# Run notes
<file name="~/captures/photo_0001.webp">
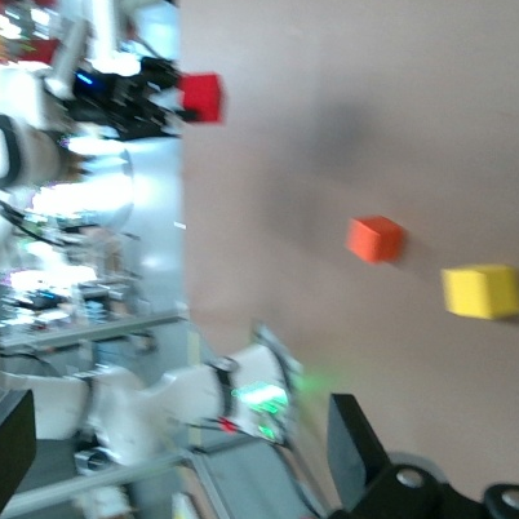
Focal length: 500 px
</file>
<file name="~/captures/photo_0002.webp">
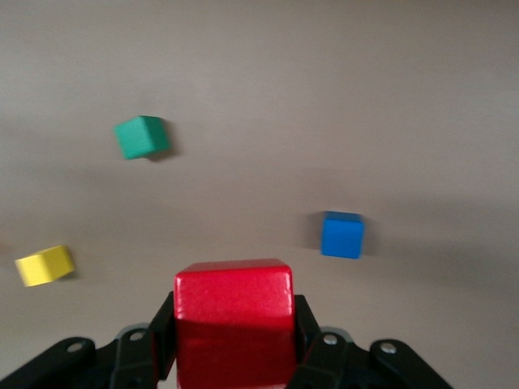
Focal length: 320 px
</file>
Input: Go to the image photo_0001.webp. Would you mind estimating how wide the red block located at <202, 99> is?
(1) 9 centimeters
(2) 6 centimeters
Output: (2)
